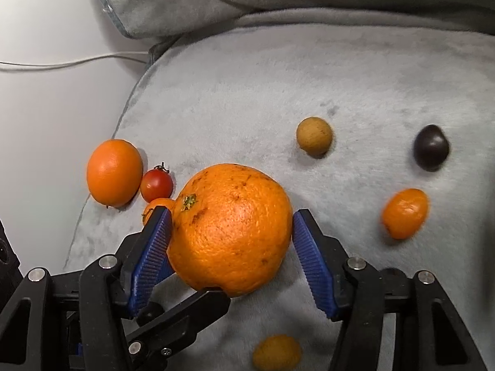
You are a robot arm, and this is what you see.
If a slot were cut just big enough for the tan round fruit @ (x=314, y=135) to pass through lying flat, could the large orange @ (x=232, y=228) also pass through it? no
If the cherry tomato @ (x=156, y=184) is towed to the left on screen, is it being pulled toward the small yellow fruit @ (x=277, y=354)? no
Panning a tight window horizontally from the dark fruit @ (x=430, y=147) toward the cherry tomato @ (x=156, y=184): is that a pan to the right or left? left
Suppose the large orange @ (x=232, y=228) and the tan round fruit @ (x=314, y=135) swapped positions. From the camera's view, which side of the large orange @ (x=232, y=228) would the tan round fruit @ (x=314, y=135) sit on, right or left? left
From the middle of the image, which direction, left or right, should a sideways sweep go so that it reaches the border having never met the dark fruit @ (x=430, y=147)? left
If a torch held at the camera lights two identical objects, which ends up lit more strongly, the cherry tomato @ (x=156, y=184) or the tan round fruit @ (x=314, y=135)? the tan round fruit
